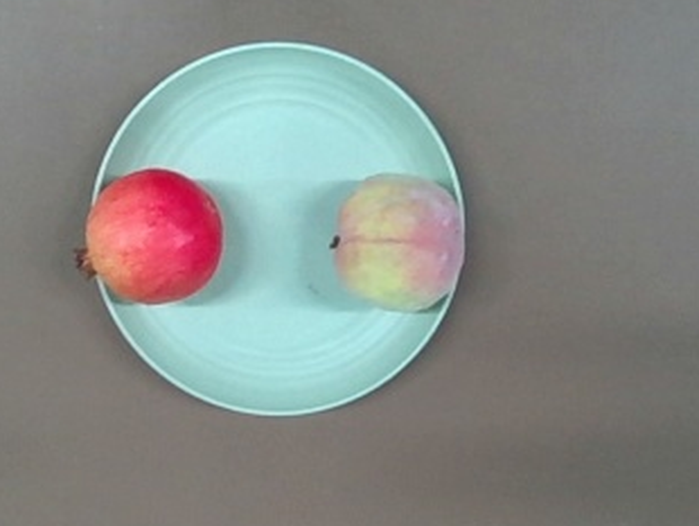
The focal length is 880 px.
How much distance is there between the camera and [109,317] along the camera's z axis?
1.824ft

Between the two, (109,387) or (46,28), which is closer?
(46,28)

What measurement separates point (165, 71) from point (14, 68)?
94 mm

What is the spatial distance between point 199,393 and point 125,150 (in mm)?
158

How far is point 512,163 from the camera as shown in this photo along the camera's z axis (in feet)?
1.810

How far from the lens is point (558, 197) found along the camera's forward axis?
556 millimetres

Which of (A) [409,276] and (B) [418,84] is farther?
(B) [418,84]

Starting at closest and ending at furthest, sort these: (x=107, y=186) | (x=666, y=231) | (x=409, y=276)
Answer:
(x=409, y=276)
(x=107, y=186)
(x=666, y=231)

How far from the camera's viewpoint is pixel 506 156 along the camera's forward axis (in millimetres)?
551

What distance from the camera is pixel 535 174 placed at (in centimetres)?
55.4

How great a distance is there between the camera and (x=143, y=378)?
563 mm

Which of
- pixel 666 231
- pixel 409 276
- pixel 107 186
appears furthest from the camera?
pixel 666 231

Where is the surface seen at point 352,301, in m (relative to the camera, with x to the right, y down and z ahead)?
(0.001, 0.025, 0.554)

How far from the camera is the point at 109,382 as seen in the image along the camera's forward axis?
562 mm

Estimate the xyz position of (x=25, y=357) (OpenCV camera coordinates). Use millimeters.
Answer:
(-214, 62, 558)

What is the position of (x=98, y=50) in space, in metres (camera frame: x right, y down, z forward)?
(-0.154, -0.129, 0.531)

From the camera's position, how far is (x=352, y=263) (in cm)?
49.2

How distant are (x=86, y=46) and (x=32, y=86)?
4.2 cm

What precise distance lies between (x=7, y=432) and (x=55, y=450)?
0.112 ft

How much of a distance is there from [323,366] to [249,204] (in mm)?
113

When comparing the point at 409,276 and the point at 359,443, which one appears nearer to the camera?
the point at 409,276

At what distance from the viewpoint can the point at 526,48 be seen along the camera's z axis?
0.542 meters

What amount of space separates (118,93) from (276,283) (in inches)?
5.98
